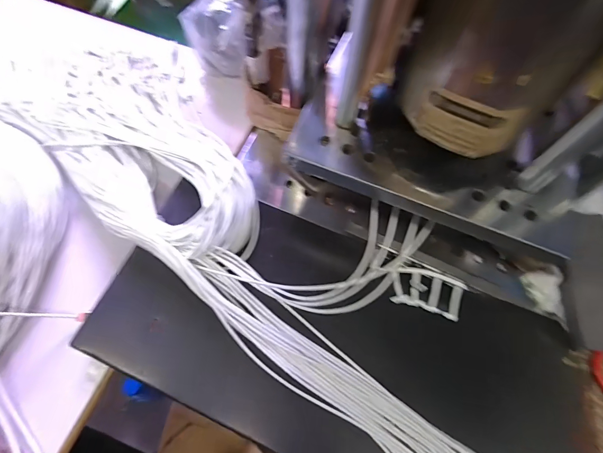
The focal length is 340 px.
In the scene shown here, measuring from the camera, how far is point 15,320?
409mm

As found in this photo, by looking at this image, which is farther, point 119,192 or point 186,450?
point 186,450

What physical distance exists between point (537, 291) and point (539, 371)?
0.094m

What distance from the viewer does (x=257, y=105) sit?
459mm

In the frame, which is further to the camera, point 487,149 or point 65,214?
point 65,214

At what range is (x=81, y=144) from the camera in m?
0.484

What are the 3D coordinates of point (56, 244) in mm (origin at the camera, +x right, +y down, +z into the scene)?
(-329, 25, 448)

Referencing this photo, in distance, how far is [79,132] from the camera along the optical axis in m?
0.490

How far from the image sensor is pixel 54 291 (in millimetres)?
442

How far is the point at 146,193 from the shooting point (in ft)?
1.507

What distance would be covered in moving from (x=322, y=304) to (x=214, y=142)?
0.906 feet

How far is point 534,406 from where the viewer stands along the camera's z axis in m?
0.395

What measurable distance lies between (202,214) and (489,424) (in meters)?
0.414

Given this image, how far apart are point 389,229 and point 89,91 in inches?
19.75

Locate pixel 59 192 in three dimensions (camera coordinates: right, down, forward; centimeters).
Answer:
(-34.2, -4.8, 47.1)

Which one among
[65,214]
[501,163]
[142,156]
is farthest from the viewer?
[142,156]

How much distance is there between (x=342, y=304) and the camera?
1.365 ft

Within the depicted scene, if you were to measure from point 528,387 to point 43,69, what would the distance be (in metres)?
0.838

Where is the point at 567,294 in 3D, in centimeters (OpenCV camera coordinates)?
(31.2, 8.0, 40.4)

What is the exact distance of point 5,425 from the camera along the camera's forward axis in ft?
1.192

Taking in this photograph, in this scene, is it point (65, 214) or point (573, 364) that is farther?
point (65, 214)

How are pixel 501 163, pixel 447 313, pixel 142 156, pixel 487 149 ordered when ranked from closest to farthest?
pixel 487 149, pixel 501 163, pixel 447 313, pixel 142 156

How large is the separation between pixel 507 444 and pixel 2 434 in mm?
562
